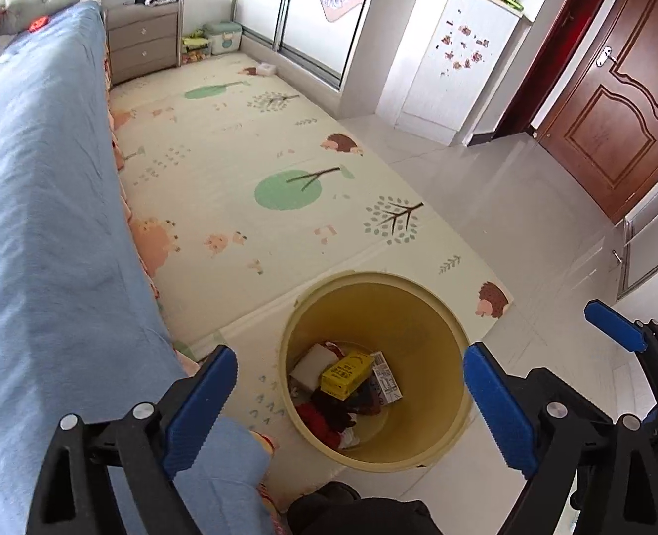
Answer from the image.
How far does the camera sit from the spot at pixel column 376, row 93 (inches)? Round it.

46 inches

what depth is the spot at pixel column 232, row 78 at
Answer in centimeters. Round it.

123 centimeters

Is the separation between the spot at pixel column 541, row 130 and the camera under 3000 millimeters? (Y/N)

Y

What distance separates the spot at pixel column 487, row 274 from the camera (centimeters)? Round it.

87 centimeters

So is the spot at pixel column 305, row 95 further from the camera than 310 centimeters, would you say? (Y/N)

N

